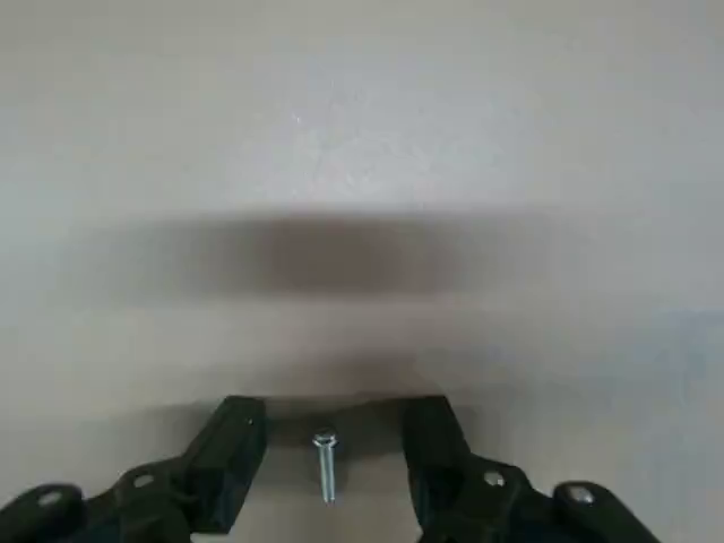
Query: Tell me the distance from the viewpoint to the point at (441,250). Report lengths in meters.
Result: Depth: 0.152 m.
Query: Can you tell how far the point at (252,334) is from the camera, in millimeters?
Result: It's 155 mm away.
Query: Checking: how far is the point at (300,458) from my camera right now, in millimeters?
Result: That's 162 mm.
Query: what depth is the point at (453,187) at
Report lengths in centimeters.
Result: Roughly 14.9 cm.
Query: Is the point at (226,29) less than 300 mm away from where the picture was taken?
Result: yes
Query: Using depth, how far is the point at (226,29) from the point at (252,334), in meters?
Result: About 0.102 m apart.
